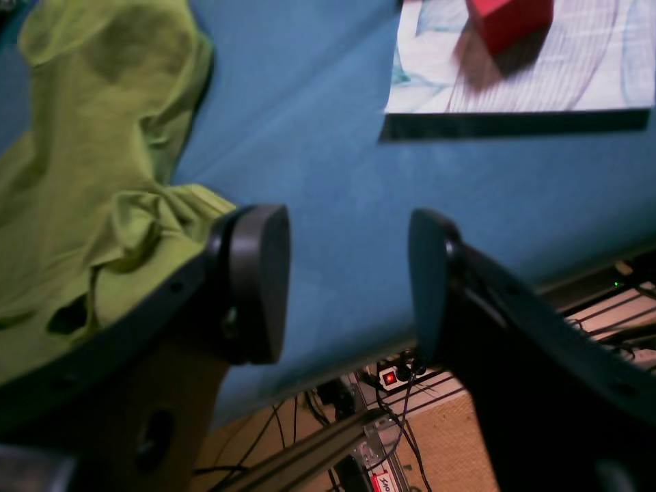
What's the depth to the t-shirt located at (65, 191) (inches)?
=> ~14.3 inches
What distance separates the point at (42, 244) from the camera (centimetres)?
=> ~35.8 centimetres
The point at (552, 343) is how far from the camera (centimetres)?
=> ~6.0 centimetres
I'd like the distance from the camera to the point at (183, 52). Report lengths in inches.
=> ~12.1 inches
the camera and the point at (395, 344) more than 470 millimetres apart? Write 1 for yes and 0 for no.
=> 0
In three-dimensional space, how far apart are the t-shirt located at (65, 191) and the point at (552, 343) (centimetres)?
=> ~41.9 centimetres
